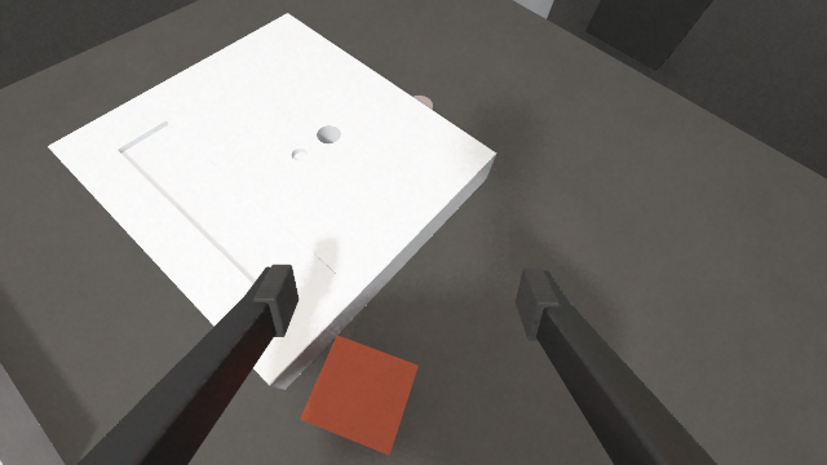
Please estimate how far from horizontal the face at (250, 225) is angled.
0°.

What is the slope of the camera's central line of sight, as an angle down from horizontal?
63°.

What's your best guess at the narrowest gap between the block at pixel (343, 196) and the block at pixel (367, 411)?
8 millimetres.

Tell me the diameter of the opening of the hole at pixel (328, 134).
15 millimetres.

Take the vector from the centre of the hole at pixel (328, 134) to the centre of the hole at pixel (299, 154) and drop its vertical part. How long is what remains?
22 millimetres.

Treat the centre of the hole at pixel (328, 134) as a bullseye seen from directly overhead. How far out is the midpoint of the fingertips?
116 millimetres.

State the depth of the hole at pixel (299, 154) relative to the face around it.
4 millimetres.

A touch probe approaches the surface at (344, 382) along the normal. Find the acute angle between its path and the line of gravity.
0°.

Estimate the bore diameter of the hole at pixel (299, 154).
9 millimetres.

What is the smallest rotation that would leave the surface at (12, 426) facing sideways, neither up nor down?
0°.

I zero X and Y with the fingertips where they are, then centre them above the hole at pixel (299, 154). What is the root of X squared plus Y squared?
109 millimetres.

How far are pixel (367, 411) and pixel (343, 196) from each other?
109 millimetres.

